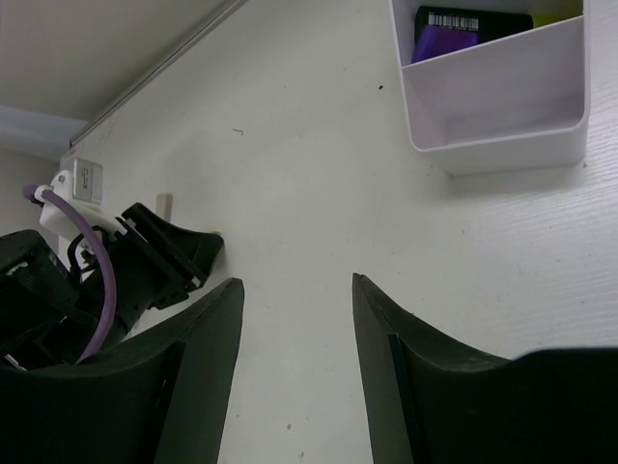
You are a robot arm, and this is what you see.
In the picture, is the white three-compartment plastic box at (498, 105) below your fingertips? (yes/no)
no
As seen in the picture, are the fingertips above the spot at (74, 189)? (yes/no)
no
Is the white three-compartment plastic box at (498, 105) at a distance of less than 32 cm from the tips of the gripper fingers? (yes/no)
yes
